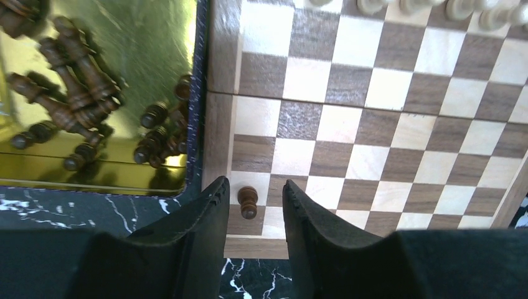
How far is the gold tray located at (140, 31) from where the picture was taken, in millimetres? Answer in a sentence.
The distance between the lens and the gold tray located at (140, 31) is 182 millimetres.

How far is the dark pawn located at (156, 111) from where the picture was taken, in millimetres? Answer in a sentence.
The distance between the lens and the dark pawn located at (156, 111) is 191 millimetres.

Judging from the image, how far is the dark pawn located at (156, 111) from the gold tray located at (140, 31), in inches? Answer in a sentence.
Going straight from the dark pawn located at (156, 111) to the gold tray located at (140, 31) covers 2.2 inches.

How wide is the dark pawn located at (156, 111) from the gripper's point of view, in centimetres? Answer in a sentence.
Measured across, the dark pawn located at (156, 111) comes to 1.6 centimetres.

